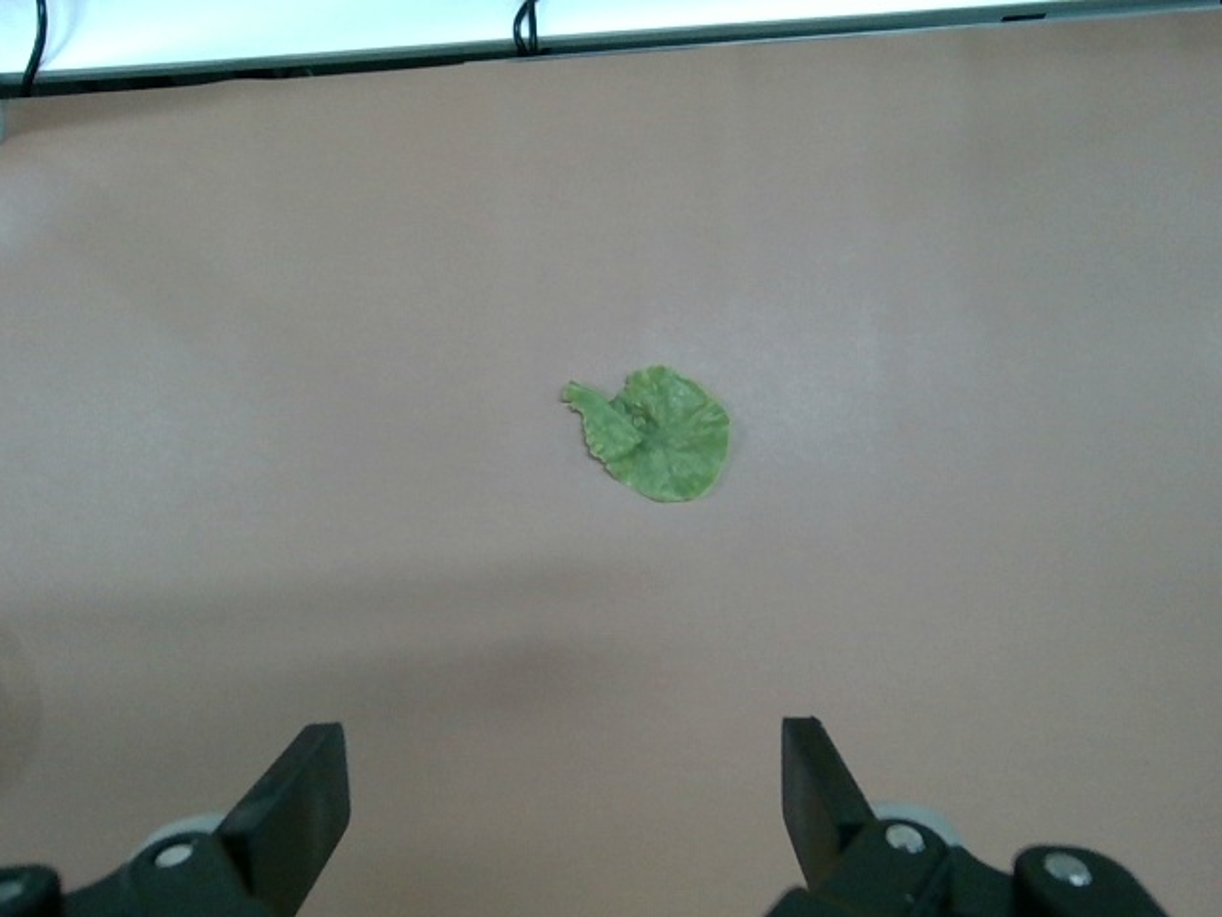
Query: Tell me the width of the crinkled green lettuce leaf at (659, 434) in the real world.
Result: About 10.0 cm, judging by the image.
